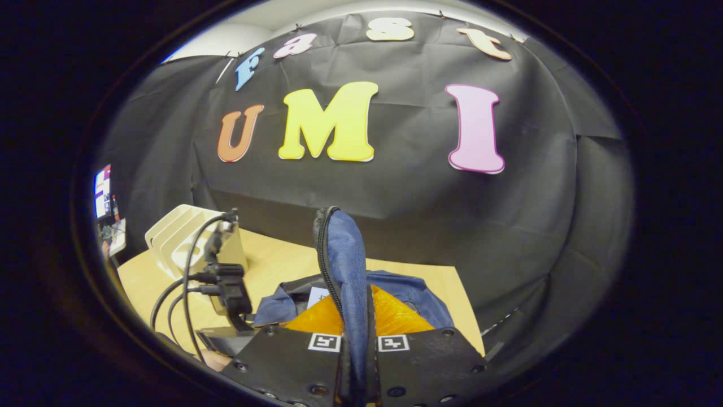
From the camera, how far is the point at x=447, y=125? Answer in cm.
39.2 cm
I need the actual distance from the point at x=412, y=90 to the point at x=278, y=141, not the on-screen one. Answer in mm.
499 mm
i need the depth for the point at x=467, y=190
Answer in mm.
429 mm
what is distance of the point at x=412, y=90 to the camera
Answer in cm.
40.1 cm
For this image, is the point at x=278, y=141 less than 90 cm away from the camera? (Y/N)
Y
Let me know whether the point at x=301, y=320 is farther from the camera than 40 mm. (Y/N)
Y
